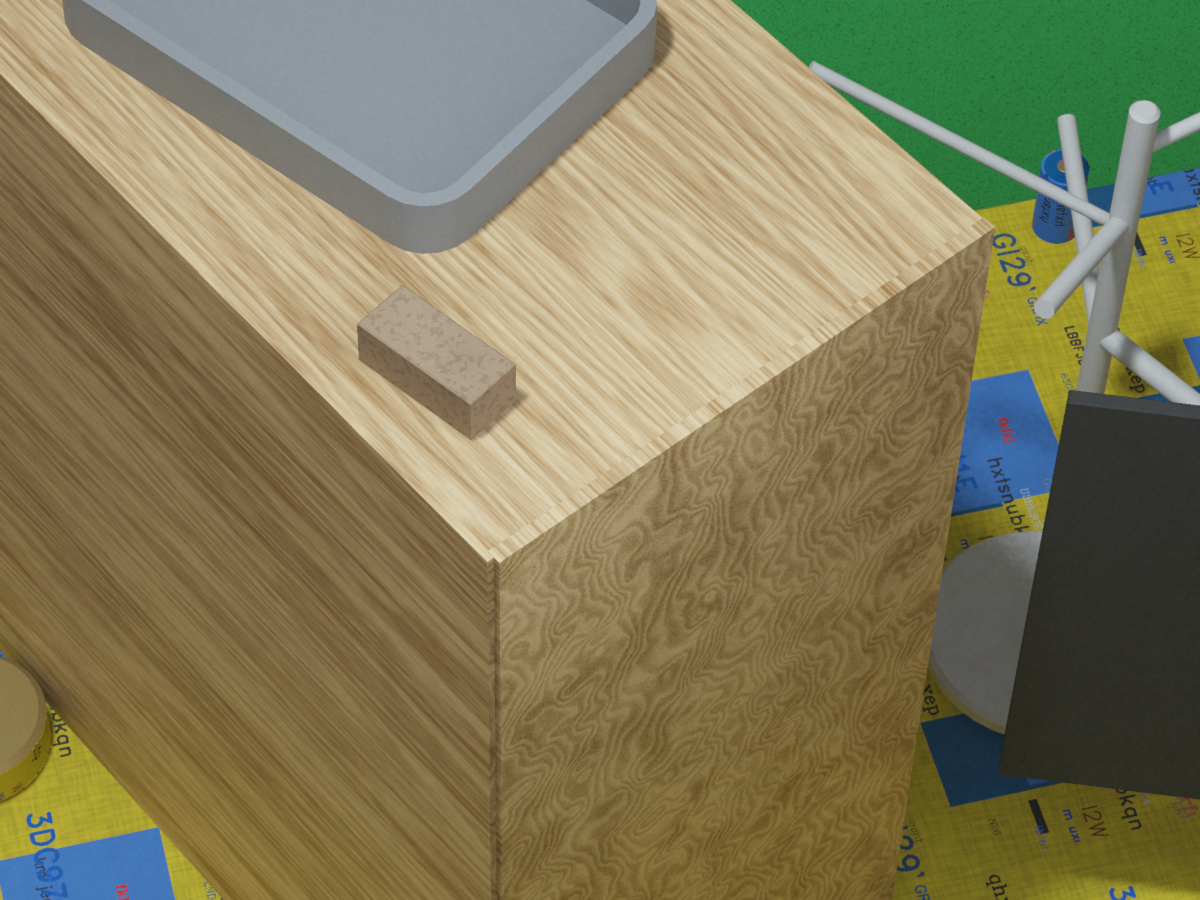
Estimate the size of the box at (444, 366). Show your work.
Actual size ≈ 6.8 cm
Opposite edges: (369, 313), (503, 409)
Apparent size = √((503 − 369)² + (409 − 313)²) = 165 px
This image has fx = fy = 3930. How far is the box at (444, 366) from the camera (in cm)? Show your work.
Distance = focal length × actual size / apparent size = 3930 × 6.8 / 165 = 162.0 cm
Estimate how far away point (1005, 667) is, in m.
2.248
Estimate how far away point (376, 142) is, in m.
1.712
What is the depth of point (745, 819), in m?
1.941
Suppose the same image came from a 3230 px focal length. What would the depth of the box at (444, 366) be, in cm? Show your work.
Distance = focal length × actual size / apparent size = 3230 × 6.8 / 165 = 133.1 cm
